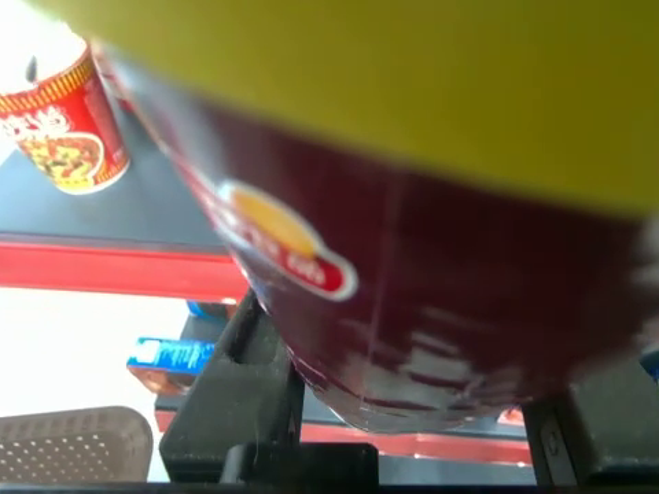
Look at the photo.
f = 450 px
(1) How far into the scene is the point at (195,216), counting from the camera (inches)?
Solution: 14.8in.
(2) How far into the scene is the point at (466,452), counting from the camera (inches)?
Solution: 24.7in.
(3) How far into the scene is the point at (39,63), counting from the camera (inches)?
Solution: 12.9in.
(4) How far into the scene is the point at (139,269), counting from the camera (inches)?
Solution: 14.6in.
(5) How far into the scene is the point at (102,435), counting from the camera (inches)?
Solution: 12.7in.
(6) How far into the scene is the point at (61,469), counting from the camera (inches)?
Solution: 13.7in.
